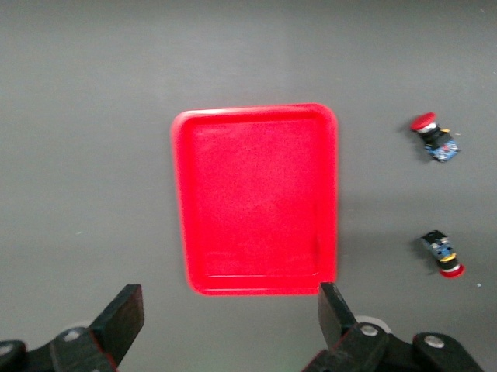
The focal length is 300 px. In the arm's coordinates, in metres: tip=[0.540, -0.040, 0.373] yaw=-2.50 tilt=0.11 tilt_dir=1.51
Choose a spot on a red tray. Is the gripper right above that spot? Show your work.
Red tray: at (256, 167)
Where the gripper would land: (260, 188)
Offset right in the image ≈ -0.006 m
Offset up in the image ≈ 0.037 m
Image right, in the arm's axes = (cos(yaw), sin(yaw)) = (cos(-2.50), sin(-2.50)) = (-0.801, -0.598)
Image up, in the arm's axes = (-sin(yaw), cos(yaw)) = (0.598, -0.801)
Move = offset right × image right + offset up × image up = -0.006 × (-0.801, -0.598) + 0.037 × (0.598, -0.801) = (0.027, -0.026) m
Target = tip + move = (0.540, -0.040) + (0.027, -0.026) = (0.567, -0.066) m
Distance to move = √(0.027² + (-0.026)²) = 0.037 m
Lined up (within 0.02 m)? 0.037 ≥ 0.02, so no
